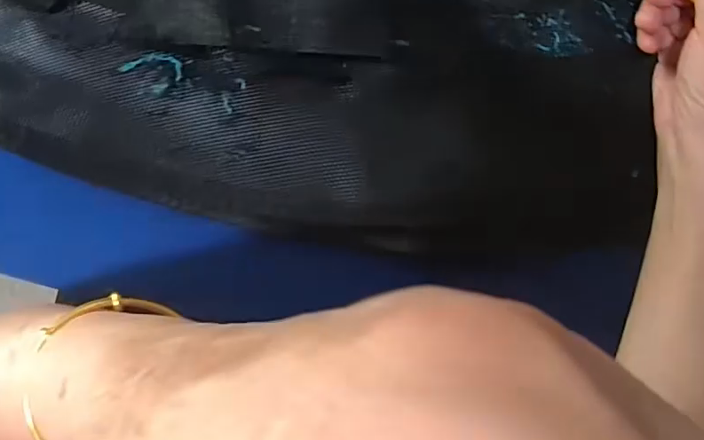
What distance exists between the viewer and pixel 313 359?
2.61 inches

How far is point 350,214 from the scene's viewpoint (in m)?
0.303

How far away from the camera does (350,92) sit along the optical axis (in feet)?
0.970

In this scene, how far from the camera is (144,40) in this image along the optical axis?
0.268 metres

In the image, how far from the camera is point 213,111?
0.928 feet

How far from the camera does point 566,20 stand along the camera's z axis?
1.019 ft

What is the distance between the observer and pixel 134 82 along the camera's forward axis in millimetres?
271

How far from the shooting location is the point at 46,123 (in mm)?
264
